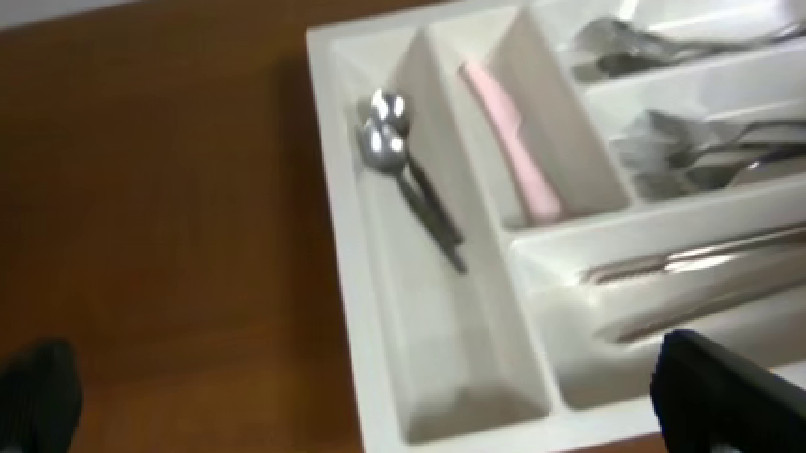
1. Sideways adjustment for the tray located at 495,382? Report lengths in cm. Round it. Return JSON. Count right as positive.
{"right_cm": 7}
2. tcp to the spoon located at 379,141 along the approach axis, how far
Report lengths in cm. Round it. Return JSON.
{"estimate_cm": 33}
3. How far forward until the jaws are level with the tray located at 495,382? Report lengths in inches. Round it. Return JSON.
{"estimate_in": 7}
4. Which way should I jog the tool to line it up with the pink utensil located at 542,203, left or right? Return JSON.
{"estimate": "right"}
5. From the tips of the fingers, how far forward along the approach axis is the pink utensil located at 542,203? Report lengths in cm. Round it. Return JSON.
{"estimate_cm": 28}
